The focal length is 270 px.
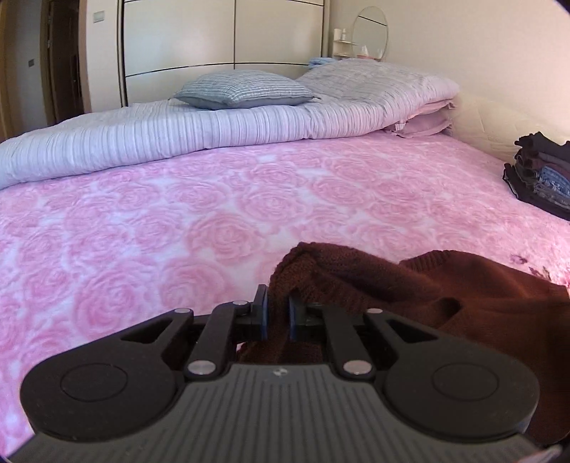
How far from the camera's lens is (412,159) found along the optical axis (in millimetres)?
723

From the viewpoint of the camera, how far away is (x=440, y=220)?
0.442 metres

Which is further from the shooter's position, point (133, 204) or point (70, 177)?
point (70, 177)

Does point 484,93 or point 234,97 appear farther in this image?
point 484,93

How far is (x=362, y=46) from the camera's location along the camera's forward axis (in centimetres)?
150.5

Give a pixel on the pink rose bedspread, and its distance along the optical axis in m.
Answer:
(178,220), 0.416 m

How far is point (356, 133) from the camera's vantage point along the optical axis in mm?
821

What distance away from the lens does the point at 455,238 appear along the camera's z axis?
1.291 ft

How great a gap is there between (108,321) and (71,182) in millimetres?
515

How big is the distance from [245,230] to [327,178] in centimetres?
26.1

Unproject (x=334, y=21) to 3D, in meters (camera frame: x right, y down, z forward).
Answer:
(0.437, -1.631, 1.601)

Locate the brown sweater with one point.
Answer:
(410, 285)

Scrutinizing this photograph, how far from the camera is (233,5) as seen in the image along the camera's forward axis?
1.362m

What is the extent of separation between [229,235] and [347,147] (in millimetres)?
510

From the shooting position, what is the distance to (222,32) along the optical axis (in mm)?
1459

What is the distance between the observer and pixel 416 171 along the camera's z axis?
0.641 metres

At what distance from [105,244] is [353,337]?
0.406 m

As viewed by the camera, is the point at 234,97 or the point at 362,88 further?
the point at 362,88

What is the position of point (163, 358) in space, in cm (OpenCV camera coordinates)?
(-3.2, 3.6, 6.2)
